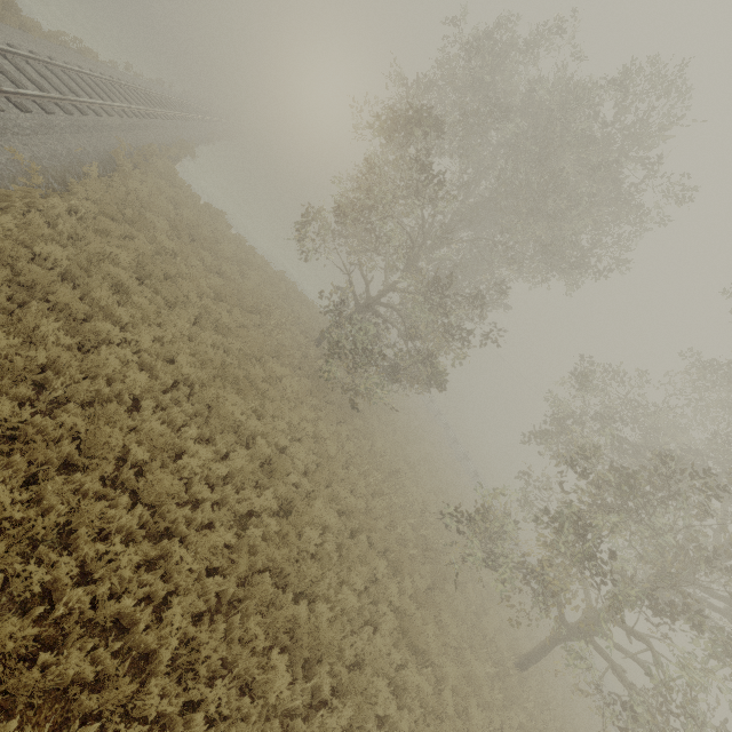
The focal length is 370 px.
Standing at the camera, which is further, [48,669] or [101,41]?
[101,41]

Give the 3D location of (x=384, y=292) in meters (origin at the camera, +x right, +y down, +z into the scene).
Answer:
(0.96, -3.74, 18.55)

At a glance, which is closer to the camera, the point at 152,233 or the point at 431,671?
the point at 431,671

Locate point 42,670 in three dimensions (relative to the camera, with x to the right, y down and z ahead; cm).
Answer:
(-362, 342, 411)

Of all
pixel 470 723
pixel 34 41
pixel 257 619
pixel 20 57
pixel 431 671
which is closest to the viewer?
pixel 257 619

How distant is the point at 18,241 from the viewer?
7.26 meters

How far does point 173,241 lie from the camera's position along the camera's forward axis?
1346 cm

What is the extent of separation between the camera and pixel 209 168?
32.5 metres

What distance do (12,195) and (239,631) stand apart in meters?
9.82

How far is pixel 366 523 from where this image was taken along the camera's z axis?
11.2 meters

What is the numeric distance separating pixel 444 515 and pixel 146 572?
10.2 meters

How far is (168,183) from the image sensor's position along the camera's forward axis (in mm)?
17828

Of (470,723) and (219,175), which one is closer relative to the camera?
(470,723)

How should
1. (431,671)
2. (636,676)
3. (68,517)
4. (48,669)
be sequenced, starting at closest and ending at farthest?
(48,669) → (68,517) → (431,671) → (636,676)

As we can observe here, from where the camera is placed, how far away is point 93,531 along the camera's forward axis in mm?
5141

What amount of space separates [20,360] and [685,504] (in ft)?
44.2

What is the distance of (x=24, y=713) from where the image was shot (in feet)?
12.5

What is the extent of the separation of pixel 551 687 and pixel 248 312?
66.7 ft

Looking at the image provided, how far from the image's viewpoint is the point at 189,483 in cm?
733

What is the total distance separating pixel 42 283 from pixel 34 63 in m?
12.1

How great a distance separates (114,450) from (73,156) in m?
10.5
